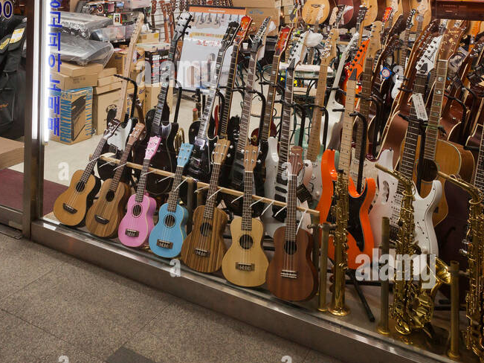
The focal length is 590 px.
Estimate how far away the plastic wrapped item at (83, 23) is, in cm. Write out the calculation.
Edge pixels: (60, 14), (112, 23)
True size: about 31.5 cm
Apparent size = sqrt((112 - 60)^2 + (23 - 14)^2) = 53 px
Distance = focal length * true size / apparent size = 590 * 31.5 / 53 = 350.7 cm
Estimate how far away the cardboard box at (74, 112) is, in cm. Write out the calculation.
Edge pixels: (71, 89), (71, 144)
True size: about 33.6 cm
Apparent size = 144 - 89 = 55 px
Distance = focal length * true size / apparent size = 590 * 33.6 / 55 = 360.4 cm
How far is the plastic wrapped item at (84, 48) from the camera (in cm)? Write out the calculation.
Edge pixels: (60, 39), (113, 52)
True size: about 32.8 cm
Apparent size = sqrt((113 - 60)^2 + (52 - 39)^2) = 55 px
Distance = focal length * true size / apparent size = 590 * 32.8 / 55 = 351.9 cm
